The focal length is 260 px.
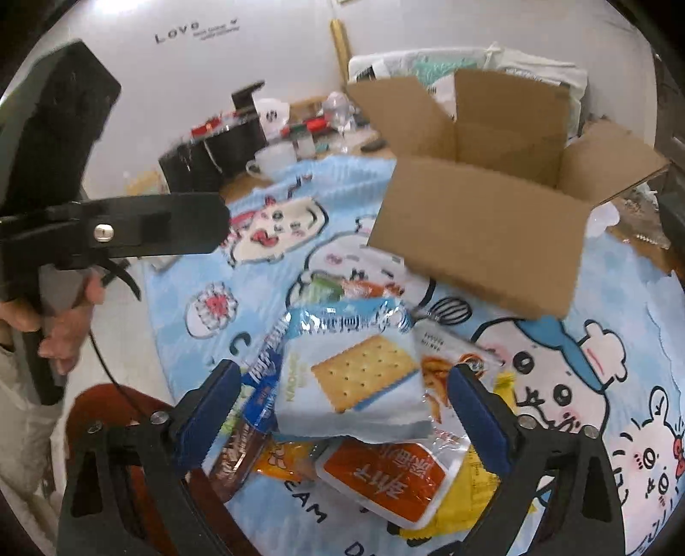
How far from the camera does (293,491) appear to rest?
13.1 cm

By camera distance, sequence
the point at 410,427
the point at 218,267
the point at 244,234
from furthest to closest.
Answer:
the point at 244,234, the point at 218,267, the point at 410,427

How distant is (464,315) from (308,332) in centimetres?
13.5

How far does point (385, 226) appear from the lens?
0.163 m

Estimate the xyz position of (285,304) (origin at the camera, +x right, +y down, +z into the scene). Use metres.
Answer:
(-0.053, 0.012, 0.247)

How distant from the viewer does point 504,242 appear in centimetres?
12.1

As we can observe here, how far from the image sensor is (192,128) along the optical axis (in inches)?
51.47

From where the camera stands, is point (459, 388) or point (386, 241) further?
point (386, 241)

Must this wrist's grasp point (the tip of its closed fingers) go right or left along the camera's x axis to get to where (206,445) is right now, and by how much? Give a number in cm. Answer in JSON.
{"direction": "left", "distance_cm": 4.8}

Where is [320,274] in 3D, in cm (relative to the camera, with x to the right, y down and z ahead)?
(-2.1, -1.8, 26.7)

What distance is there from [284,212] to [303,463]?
0.326 meters

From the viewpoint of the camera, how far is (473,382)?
8.9cm

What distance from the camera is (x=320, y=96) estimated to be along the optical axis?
1.715 metres

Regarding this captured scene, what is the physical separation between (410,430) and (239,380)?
77mm

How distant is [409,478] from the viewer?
4.09 inches

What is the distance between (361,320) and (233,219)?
1.163ft

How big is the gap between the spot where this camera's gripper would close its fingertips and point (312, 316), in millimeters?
30

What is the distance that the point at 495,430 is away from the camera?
6.4 centimetres

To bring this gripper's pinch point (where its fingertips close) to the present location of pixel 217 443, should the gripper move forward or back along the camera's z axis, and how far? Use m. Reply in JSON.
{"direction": "forward", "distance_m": 0.028}

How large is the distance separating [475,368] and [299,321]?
11.5 centimetres

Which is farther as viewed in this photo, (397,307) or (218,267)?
(218,267)

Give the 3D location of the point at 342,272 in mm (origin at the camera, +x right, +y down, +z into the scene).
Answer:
(0, -19, 262)

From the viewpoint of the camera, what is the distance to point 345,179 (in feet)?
1.315

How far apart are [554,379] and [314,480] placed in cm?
18.4

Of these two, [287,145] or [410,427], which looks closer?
[410,427]

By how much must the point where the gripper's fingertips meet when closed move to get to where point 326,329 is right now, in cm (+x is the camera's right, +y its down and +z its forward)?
(-0.9, -1.7, 0.3)

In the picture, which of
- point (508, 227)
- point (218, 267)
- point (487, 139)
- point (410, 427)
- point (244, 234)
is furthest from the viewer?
point (244, 234)
